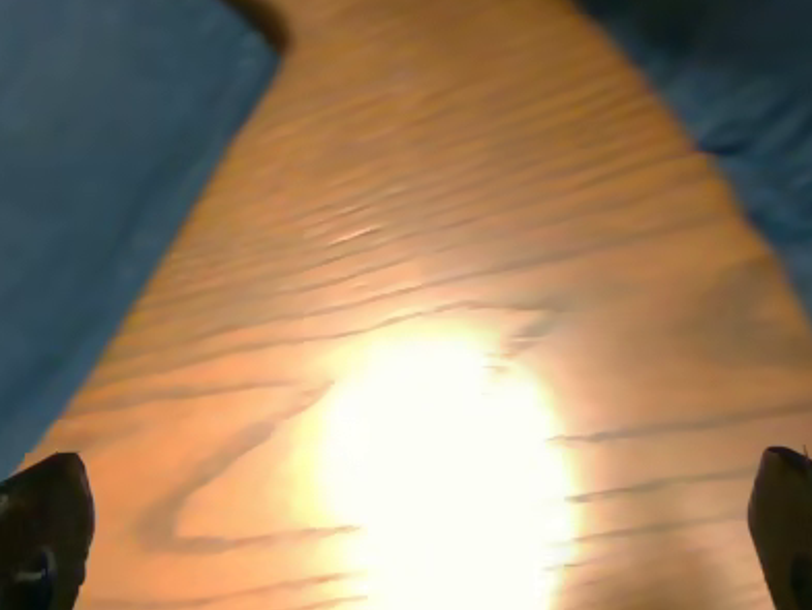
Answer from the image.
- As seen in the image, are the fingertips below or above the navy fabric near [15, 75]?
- below
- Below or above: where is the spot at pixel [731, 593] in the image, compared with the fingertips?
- below
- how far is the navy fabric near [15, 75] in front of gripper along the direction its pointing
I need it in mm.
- approx. 173 millimeters
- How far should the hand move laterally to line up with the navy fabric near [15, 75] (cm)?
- left 14.5 centimeters
